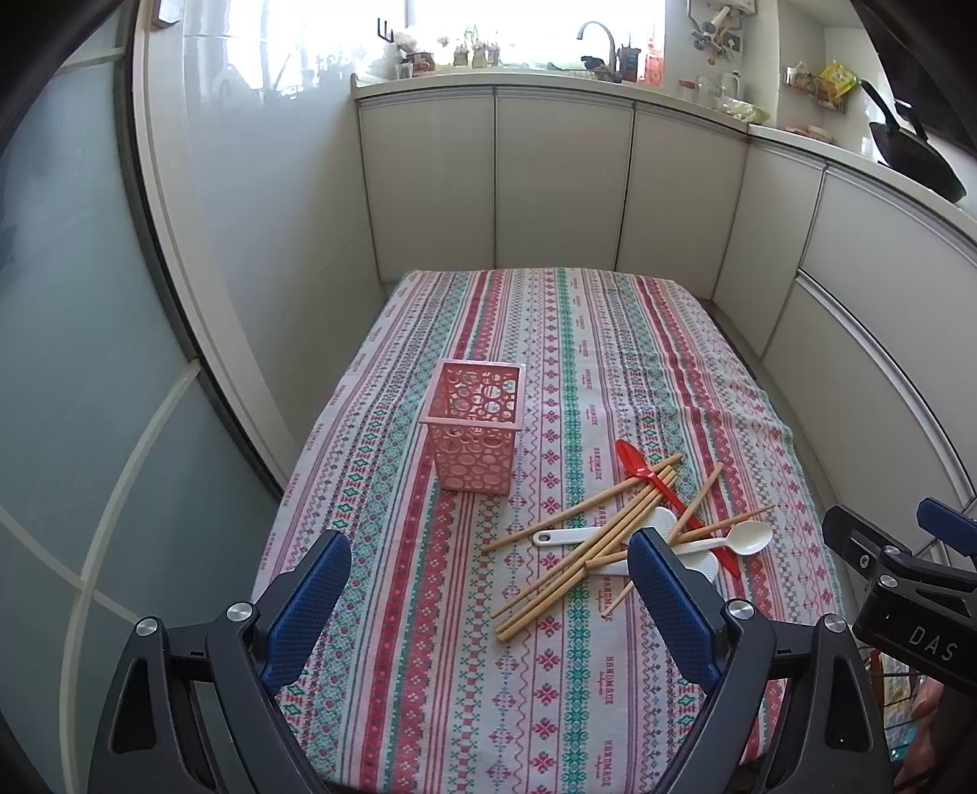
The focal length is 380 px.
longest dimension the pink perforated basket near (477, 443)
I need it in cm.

12.0 cm

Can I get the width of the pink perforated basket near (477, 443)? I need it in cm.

7.2 cm

